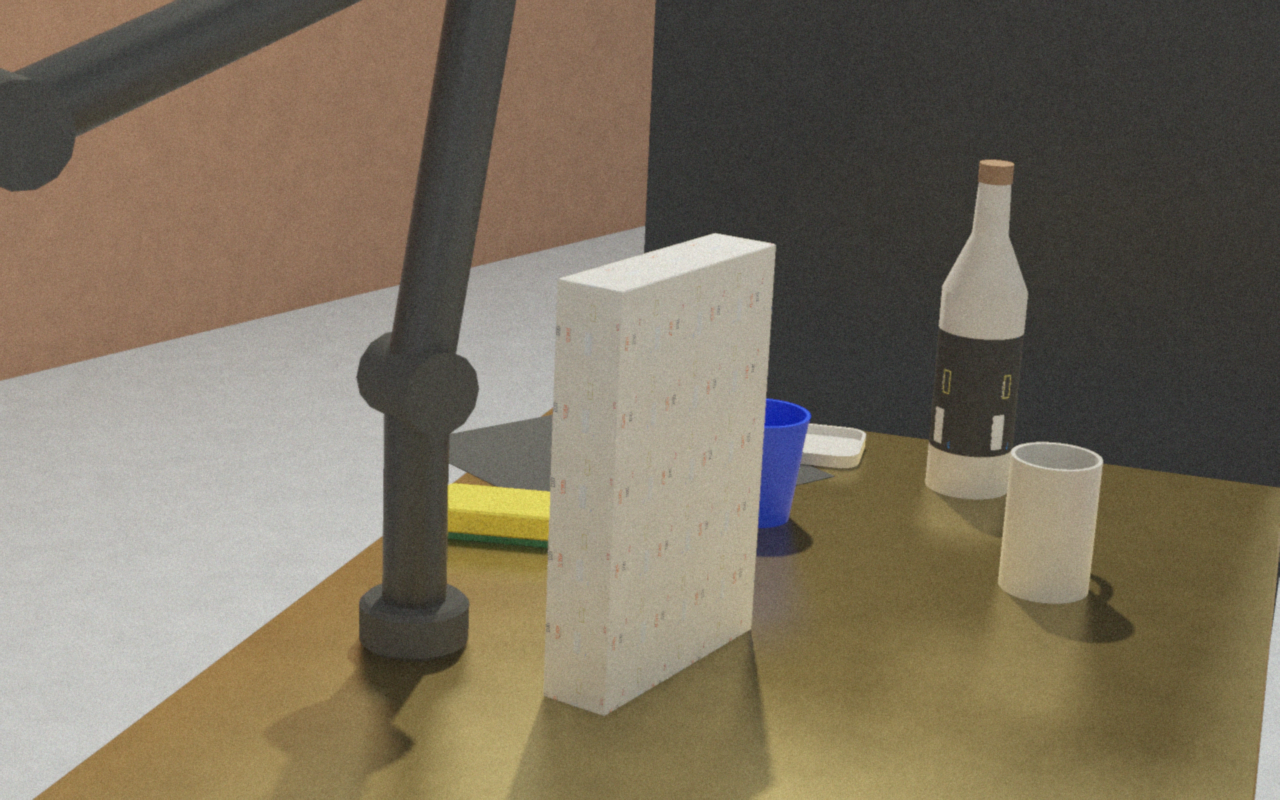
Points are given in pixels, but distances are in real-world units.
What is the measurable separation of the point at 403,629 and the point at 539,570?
21.3cm

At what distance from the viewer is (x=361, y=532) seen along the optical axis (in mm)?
3704

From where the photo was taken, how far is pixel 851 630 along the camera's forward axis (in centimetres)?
159.2

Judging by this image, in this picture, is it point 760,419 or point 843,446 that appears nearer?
point 760,419

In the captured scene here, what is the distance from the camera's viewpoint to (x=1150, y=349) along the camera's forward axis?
223.4 cm

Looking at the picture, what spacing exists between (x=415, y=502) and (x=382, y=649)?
0.11 meters

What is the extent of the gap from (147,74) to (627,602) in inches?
19.01

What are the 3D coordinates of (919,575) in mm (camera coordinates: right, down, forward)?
(228, 143, 1710)

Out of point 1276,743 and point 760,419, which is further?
point 1276,743

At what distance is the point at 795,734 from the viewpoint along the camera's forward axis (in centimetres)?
141.5

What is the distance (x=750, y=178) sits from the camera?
232.2 cm

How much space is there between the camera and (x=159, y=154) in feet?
15.48

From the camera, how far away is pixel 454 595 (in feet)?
5.03

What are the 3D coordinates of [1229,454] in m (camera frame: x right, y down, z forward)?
(0.629, 0.058, 2.236)

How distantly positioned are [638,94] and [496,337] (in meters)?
1.41

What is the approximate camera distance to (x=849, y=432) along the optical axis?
2046 millimetres

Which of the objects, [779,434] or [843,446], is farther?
[843,446]
